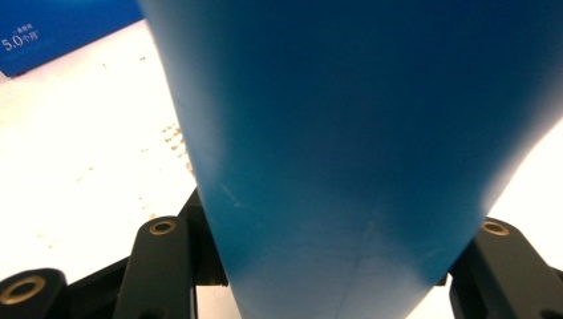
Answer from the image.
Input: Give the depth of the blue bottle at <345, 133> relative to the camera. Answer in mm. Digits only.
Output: 38
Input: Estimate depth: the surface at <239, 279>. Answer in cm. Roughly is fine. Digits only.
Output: 8
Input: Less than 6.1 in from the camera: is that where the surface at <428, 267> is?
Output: Yes.
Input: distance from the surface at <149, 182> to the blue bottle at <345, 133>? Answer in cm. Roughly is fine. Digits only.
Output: 21
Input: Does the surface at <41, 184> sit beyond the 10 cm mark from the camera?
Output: Yes.
